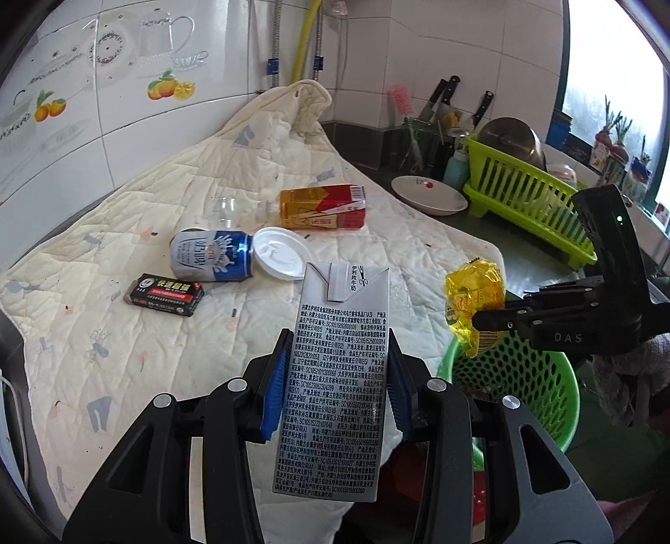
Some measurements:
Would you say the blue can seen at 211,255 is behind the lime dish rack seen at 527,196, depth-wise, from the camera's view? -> nope
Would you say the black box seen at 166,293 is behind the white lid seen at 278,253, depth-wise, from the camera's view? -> nope
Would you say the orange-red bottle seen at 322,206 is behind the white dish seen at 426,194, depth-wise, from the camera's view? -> nope
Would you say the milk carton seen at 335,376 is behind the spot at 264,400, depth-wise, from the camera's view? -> yep
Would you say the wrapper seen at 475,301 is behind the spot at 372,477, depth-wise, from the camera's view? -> yep
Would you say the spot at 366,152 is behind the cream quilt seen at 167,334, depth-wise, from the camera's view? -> yep
